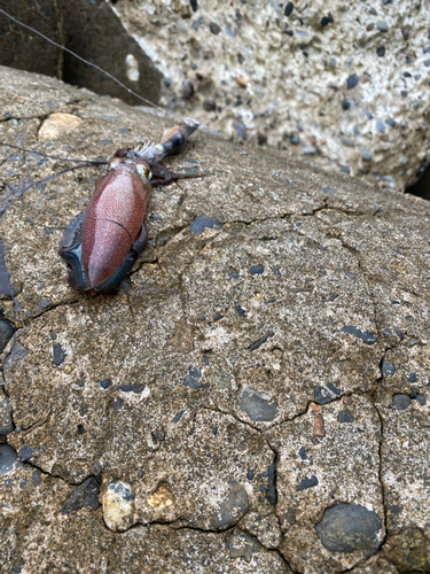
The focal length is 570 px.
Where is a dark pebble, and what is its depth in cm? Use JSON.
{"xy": [349, 528], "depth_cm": 31.0}
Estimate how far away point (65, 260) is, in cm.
38.2
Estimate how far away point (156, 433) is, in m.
0.336
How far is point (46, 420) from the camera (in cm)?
34.1
